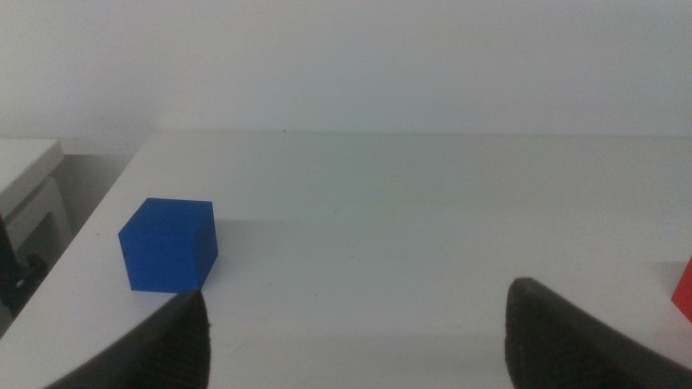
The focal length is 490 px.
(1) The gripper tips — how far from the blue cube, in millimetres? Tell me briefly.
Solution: Looks like 261 millimeters.
